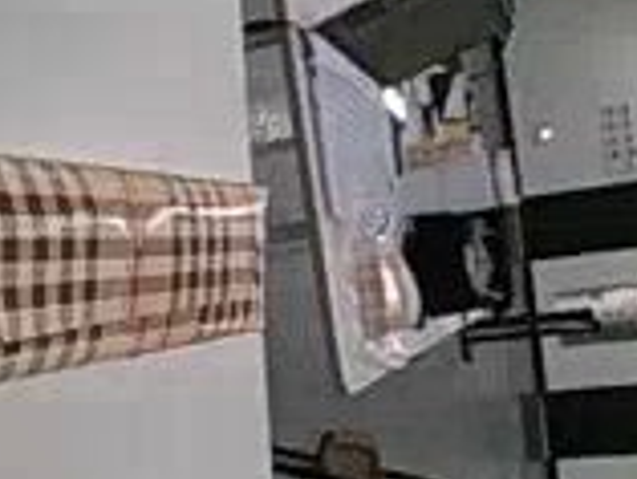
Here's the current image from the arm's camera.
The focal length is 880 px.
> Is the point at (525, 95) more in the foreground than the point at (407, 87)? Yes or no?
no
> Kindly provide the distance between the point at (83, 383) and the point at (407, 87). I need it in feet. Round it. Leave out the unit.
5
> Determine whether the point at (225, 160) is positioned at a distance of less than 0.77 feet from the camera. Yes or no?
no
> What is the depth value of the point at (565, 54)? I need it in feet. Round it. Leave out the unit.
34
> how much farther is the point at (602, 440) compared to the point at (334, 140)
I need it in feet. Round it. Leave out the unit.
29
